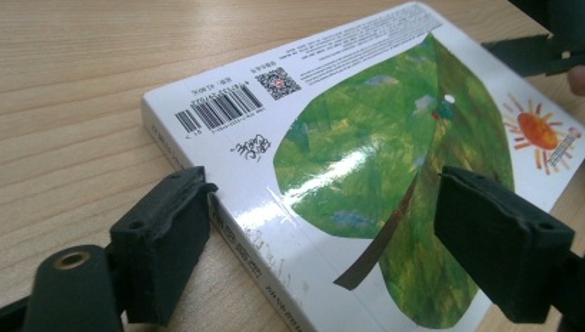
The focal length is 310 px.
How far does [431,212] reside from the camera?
10.4cm

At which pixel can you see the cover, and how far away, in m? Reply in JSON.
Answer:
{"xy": [388, 173], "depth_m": 0.106}

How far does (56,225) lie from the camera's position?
9.2cm

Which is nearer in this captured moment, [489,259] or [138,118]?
[489,259]

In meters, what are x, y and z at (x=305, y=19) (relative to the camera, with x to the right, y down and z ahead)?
(0.009, -0.100, 0.212)

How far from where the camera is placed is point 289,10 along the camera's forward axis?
21.1 centimetres

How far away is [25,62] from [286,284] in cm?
13.1

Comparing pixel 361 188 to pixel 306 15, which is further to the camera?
pixel 306 15

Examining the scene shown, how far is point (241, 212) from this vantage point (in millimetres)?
89

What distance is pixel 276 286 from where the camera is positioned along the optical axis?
0.08m

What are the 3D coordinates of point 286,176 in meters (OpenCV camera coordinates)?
(-0.002, 0.003, 0.098)

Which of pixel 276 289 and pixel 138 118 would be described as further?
pixel 138 118

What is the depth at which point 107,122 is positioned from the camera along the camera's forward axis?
11.7cm

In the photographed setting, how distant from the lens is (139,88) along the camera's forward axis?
131mm

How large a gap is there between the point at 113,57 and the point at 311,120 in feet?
0.31

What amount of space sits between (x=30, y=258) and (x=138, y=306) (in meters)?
0.04

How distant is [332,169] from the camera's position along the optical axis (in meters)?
0.10
